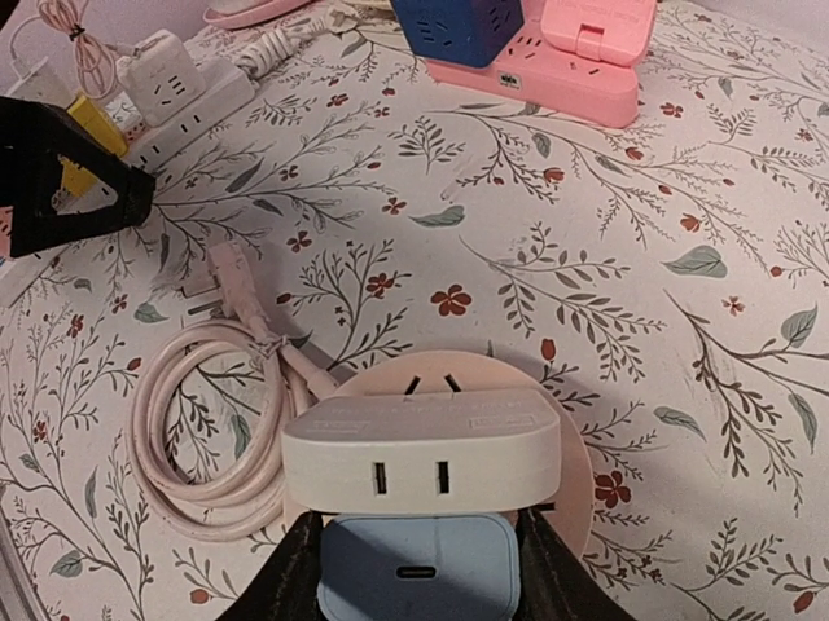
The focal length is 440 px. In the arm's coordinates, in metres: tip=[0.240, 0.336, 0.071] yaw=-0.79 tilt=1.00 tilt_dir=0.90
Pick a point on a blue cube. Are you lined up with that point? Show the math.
Blue cube: pixel (468, 32)
Where the gripper would land if it went straight down: (422, 533)
Gap right in the picture ≈ 0.034 m
Gap up in the picture ≈ 0.243 m
Picture right, in the arm's axes = (cos(yaw), sin(yaw)) = (cos(-0.79), sin(-0.79)) = (0.704, -0.710)
Picture up, in the arm's axes = (-sin(yaw), cos(yaw)) = (0.710, 0.704)
Move = gap right × picture right + gap up × picture up = 0.034 × (0.704, -0.710) + 0.243 × (0.710, 0.704) = (0.196, 0.147) m
New position = tip + move = (0.240, 0.336) + (0.196, 0.147) = (0.436, 0.483) m
Distance to move = √(0.196² + 0.147²) = 0.245 m
Lined up (within 0.02 m)? 0.245 ≥ 0.02, so no
